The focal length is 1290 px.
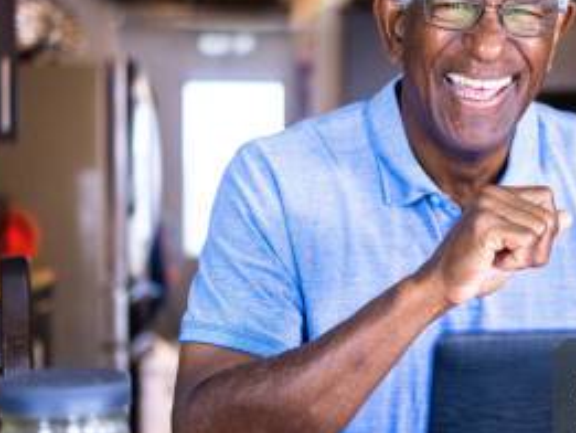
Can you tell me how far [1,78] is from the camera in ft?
11.8

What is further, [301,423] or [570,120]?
[570,120]

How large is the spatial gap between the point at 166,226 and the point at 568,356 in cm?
791

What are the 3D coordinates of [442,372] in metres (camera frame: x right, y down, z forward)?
(0.10, 0.10, 0.80)

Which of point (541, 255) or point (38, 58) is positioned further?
point (38, 58)

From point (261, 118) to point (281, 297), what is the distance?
7.12m

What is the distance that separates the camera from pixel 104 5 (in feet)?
22.1

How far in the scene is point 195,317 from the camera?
4.76 ft

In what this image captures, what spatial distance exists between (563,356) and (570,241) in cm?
74

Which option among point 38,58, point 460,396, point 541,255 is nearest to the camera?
point 460,396

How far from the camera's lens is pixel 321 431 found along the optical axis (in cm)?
123

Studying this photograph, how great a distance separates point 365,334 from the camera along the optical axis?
1.18 m

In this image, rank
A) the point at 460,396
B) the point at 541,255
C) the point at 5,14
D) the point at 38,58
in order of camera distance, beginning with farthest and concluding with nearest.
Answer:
the point at 38,58 → the point at 5,14 → the point at 541,255 → the point at 460,396

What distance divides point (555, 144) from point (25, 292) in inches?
26.5

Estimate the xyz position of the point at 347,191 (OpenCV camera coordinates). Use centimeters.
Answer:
(7, -3, 154)

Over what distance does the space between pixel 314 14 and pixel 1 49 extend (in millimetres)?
3405

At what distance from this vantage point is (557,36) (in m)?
1.52

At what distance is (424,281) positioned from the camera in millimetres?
1151

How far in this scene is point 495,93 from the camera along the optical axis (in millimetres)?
1480

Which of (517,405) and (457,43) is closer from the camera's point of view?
(517,405)

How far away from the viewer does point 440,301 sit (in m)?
1.15

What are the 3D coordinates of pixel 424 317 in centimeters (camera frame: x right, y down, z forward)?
(12, 9, 116)

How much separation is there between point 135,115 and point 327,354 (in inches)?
198
